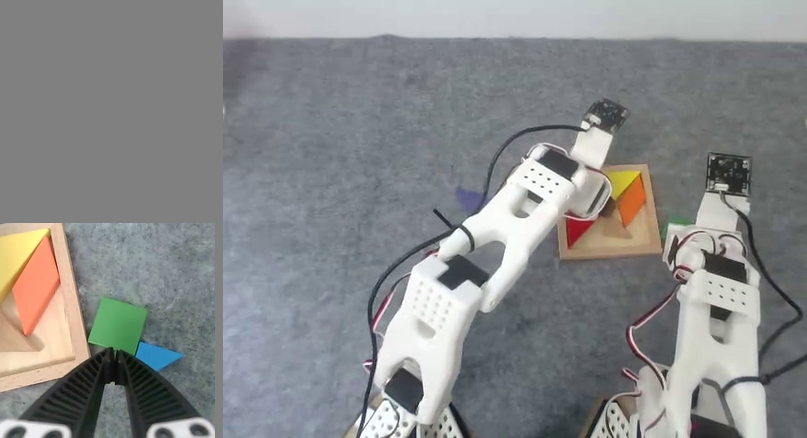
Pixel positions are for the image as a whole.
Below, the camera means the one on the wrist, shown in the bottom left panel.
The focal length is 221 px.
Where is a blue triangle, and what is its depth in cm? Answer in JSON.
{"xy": [157, 354], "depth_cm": 16.1}
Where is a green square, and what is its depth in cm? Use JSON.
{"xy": [117, 326], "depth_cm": 16.2}
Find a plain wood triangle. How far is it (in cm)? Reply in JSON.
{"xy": [14, 341], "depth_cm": 16.1}
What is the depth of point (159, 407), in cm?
8.4
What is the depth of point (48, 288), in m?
0.163
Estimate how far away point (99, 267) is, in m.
0.177
